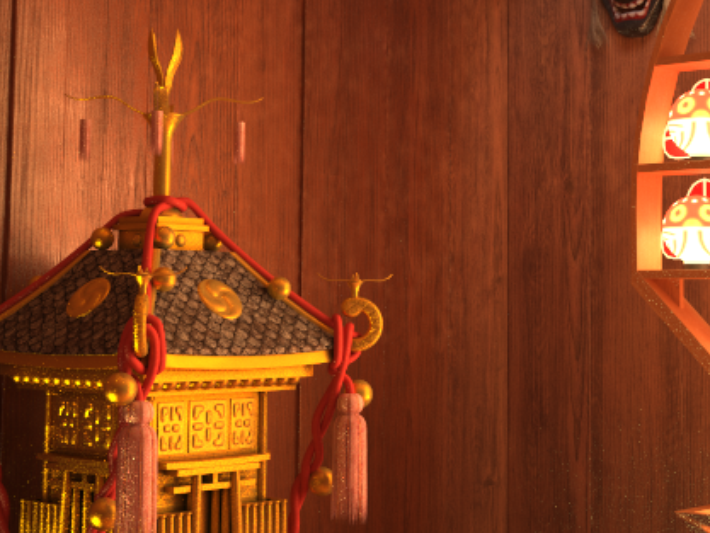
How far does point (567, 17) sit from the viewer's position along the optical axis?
399cm

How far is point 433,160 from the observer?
3.87 meters

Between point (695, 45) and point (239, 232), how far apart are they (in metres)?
1.27

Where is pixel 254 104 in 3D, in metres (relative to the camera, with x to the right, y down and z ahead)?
(-0.23, -0.37, 3.40)

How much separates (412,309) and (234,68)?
83cm

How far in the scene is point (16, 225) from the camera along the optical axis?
9.54 feet

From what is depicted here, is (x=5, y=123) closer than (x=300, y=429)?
Yes

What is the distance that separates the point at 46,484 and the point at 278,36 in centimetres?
122

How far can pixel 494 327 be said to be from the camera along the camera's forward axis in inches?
160

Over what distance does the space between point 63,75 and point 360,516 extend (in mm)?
1043

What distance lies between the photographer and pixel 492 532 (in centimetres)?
404

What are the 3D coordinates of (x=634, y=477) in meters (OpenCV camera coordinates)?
(0.71, 0.53, 3.83)

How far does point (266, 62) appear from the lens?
3.43 m

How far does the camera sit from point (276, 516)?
9.06 feet

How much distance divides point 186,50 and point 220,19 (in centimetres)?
13

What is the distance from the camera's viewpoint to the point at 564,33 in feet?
13.1

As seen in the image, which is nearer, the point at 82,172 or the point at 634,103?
the point at 82,172

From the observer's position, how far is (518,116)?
13.4ft

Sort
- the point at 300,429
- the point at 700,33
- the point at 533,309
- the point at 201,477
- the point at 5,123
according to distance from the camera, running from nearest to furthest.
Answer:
the point at 201,477 < the point at 5,123 < the point at 300,429 < the point at 700,33 < the point at 533,309

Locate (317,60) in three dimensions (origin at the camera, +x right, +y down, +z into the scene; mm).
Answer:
(-88, -488, 3537)

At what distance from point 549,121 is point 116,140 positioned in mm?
1378

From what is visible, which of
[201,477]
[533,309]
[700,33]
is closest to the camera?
[201,477]

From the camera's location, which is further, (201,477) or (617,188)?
(617,188)
